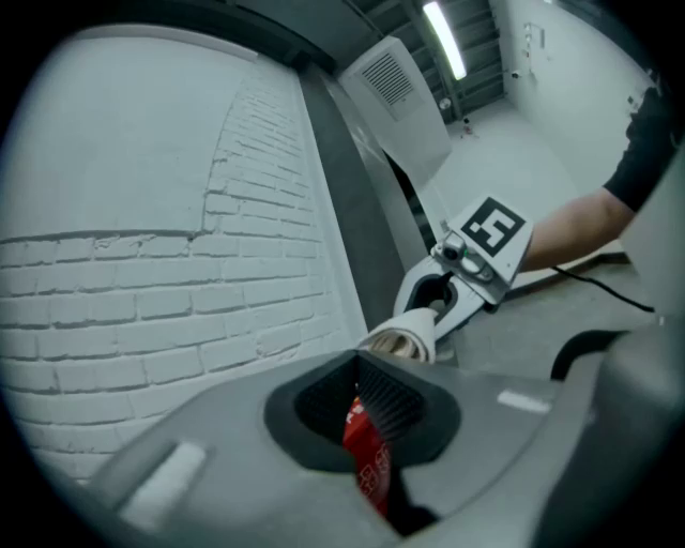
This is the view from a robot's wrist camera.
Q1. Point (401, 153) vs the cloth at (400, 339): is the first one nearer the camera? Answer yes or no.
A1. no

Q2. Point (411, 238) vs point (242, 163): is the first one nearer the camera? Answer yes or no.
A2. no

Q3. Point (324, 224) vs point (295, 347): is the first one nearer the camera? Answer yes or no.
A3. no

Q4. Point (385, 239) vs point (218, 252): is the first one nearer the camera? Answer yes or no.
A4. no

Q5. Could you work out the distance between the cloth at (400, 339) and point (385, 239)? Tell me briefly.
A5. It comes to 16.2 inches.

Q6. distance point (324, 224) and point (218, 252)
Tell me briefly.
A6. Looks like 15.4 inches.

